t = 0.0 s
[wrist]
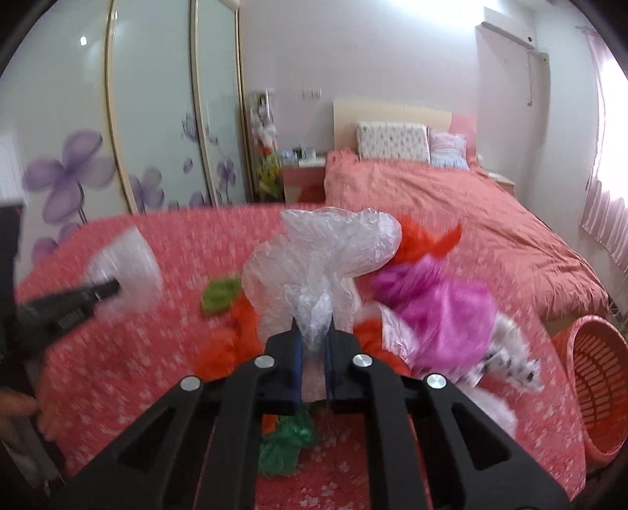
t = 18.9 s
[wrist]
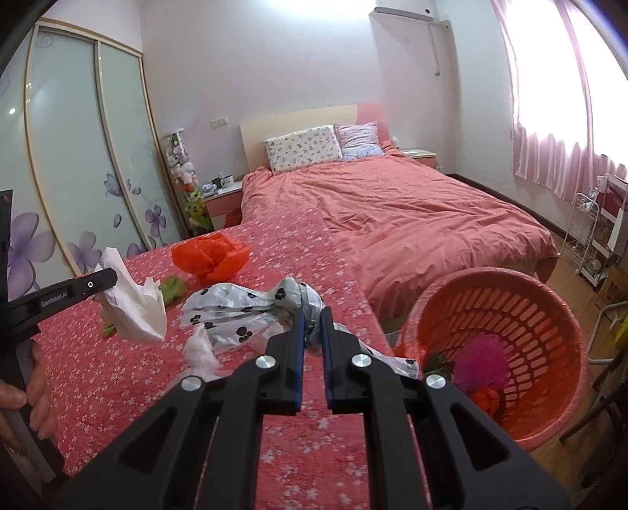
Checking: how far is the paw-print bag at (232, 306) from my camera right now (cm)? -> 13.9 cm.
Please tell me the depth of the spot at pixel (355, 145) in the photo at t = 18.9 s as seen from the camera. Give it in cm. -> 220.1 cm.
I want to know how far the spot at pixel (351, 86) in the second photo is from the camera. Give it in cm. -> 213.3 cm.
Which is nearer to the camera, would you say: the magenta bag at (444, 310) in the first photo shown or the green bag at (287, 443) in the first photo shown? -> The green bag.
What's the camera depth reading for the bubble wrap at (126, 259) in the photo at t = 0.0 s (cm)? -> 17.7 cm.
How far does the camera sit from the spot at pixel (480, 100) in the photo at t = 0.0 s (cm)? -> 175.8 cm.
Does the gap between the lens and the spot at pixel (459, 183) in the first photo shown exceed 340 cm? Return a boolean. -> False
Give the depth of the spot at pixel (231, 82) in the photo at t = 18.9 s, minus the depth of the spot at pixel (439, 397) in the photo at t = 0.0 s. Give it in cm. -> 184.0 cm.
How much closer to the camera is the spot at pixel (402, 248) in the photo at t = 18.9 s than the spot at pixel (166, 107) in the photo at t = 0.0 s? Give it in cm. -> 24.3 cm.
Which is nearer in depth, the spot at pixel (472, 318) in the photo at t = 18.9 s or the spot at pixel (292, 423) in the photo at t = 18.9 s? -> The spot at pixel (292, 423) in the photo at t = 18.9 s.
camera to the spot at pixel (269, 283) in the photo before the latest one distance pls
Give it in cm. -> 12.8 cm.
